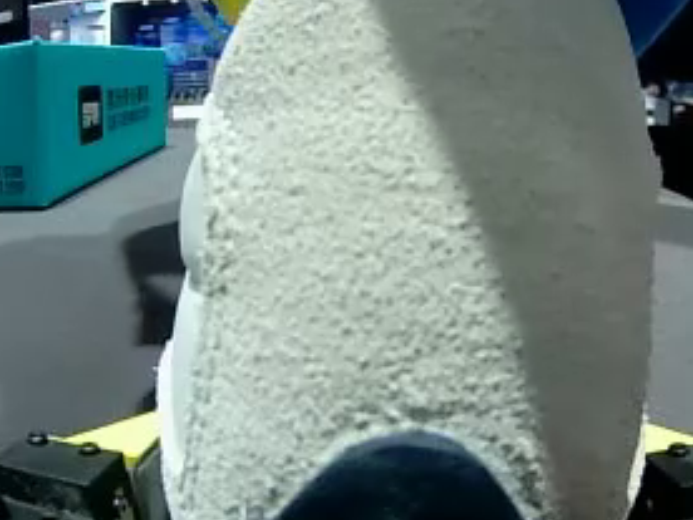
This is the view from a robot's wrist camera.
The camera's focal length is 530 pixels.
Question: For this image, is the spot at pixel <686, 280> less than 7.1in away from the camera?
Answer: No.

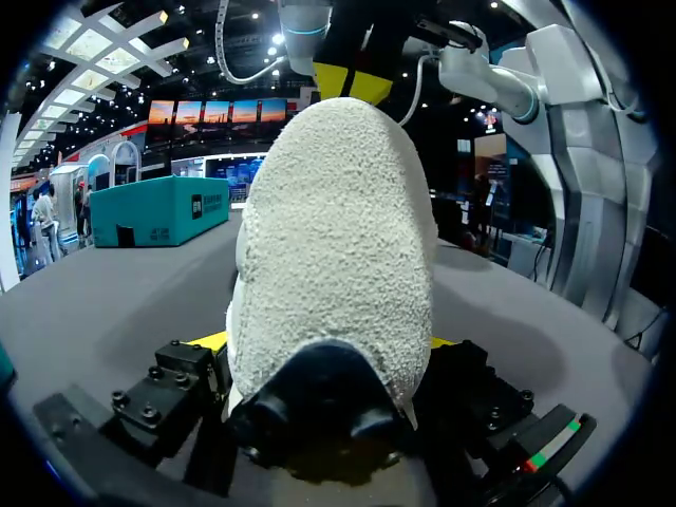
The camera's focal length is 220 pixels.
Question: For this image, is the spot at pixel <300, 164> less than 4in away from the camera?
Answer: Yes.

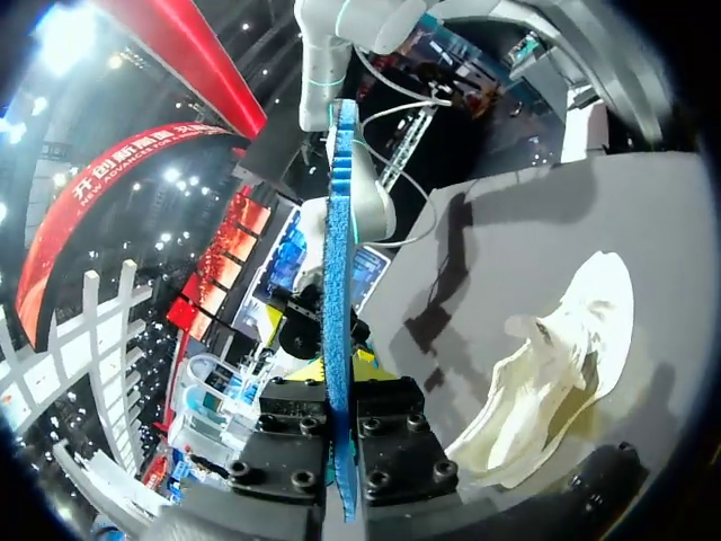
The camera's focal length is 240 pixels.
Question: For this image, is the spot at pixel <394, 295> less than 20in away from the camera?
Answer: No.

